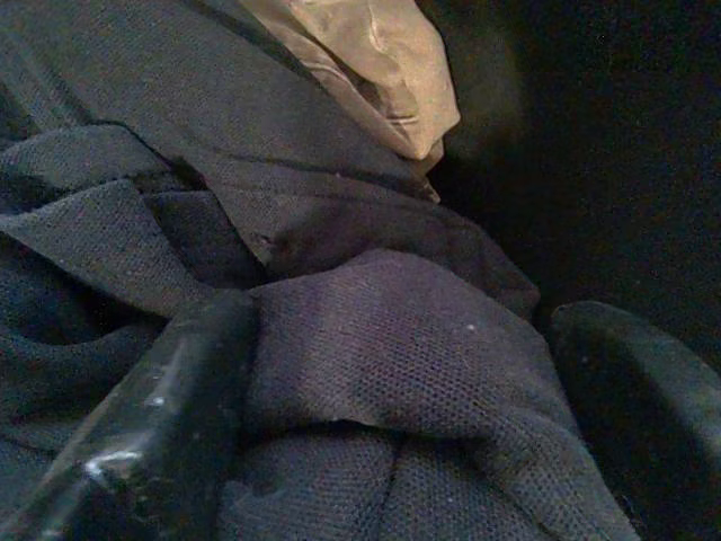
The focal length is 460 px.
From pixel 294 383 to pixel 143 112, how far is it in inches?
3.00

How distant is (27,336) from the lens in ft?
0.290

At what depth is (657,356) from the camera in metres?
0.071

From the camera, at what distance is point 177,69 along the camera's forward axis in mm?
112

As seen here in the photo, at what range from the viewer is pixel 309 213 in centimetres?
11.9

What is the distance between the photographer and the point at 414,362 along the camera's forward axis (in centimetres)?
7.3

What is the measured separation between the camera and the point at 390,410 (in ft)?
0.235

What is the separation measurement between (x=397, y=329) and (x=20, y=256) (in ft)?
0.256

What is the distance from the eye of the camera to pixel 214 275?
11.5 cm

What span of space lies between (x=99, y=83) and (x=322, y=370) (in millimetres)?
88

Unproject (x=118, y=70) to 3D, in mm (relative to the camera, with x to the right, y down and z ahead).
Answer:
(-59, -48, 108)

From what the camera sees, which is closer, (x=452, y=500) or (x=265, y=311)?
(x=452, y=500)

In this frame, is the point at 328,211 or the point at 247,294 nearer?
the point at 247,294

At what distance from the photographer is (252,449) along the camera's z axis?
3.23 inches

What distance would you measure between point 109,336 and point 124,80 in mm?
61

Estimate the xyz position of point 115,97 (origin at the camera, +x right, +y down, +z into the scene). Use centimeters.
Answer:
(-5.9, -4.1, 10.8)
